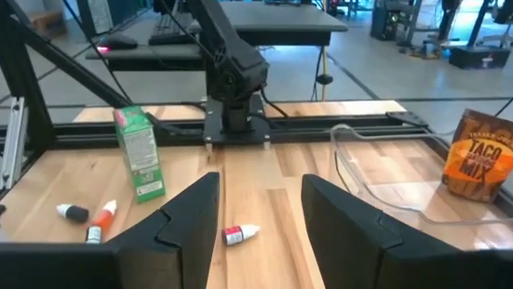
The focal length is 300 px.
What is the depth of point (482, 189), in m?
0.420
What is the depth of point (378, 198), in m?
0.444
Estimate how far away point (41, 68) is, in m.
3.524
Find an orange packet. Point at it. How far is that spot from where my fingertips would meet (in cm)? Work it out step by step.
Where the fingertips would meet: pixel (268, 183), depth ≈ 10.9 cm
Orange packet: pixel (478, 158), depth ≈ 41.4 cm
Ahead = object depth - fingertip depth = 41.4 - 10.9 = 30.5 cm
Right of the fingertips ≈ 32.1 cm
Down from the fingertips ≈ 1.7 cm
Straight-line distance = √(ahead² + right² + down²) = √(30.5² + 32.1² + 1.7²) = 44.3 cm
